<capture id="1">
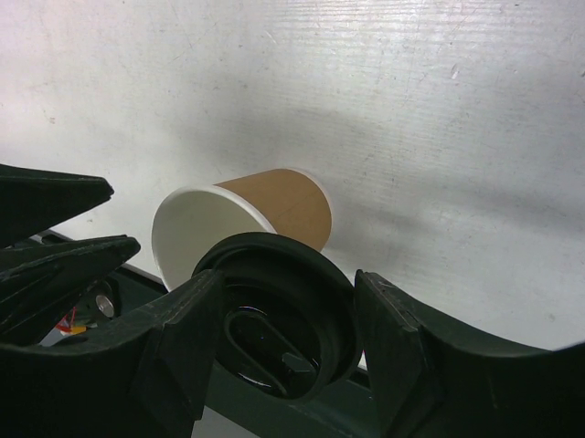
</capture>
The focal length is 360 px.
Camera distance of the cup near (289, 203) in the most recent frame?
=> 19.1cm
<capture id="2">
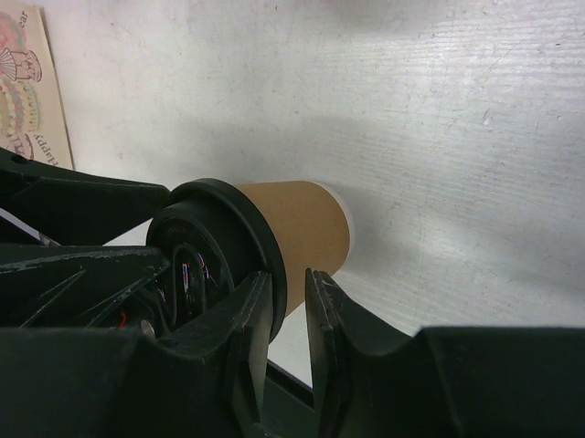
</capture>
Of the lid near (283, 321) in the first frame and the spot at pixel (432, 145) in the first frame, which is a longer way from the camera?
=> the spot at pixel (432, 145) in the first frame
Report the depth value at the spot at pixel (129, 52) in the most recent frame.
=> 33.9cm
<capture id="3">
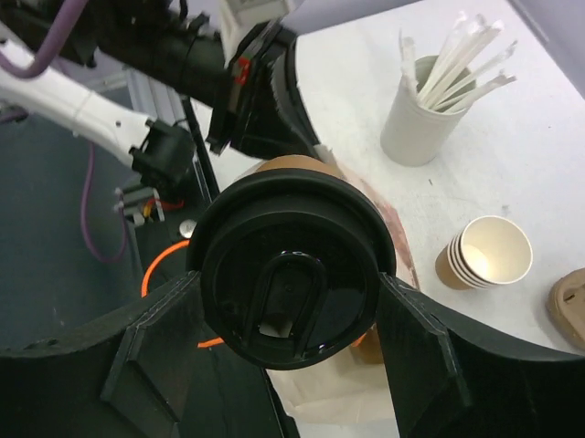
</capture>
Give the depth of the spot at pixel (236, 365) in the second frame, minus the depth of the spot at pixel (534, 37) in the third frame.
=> -65.8cm
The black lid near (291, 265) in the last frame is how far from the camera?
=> 13.7cm
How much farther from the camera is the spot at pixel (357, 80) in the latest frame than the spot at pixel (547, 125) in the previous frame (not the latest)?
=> 54.6cm
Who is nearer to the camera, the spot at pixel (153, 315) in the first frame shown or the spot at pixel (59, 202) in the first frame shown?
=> the spot at pixel (153, 315) in the first frame shown
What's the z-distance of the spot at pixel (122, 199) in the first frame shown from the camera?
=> 34.5cm
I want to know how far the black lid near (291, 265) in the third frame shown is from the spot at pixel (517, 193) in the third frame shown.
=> 61.2cm
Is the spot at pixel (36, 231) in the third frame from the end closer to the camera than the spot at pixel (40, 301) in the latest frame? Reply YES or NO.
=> YES
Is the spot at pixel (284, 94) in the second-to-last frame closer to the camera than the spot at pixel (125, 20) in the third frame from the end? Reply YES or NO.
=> YES
